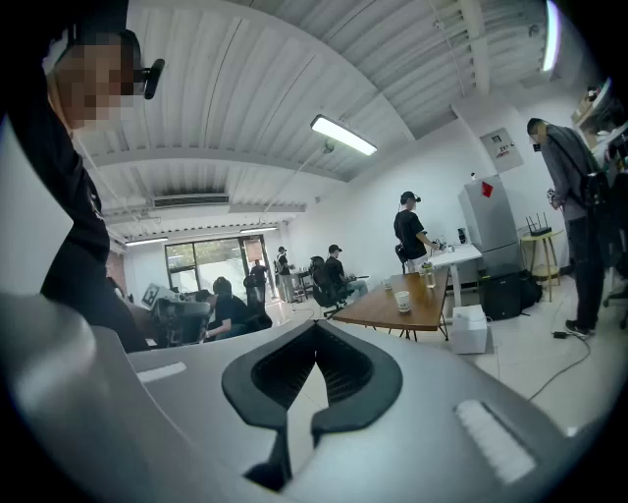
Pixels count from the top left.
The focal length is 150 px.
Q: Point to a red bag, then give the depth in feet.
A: I can't answer that: there isn't a red bag in the photo.
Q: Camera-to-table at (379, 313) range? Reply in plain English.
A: The table at (379, 313) sits about 2.5ft away.
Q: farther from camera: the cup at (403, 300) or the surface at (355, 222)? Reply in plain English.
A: I think the surface at (355, 222).
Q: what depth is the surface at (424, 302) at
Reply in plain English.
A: Around 2.3ft.
